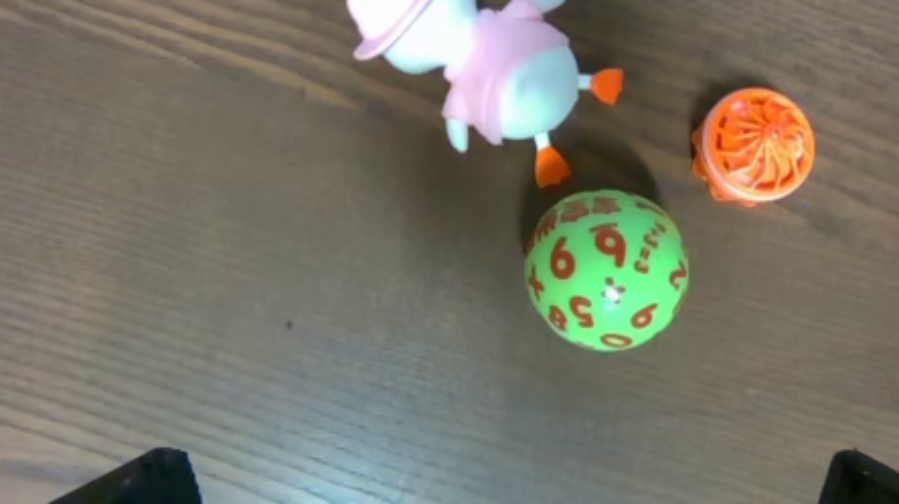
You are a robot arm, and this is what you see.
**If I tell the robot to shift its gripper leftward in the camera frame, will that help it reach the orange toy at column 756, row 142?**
No.

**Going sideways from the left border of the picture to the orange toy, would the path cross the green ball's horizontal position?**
Yes.

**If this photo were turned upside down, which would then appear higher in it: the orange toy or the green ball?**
The green ball.

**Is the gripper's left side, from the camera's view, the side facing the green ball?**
No.

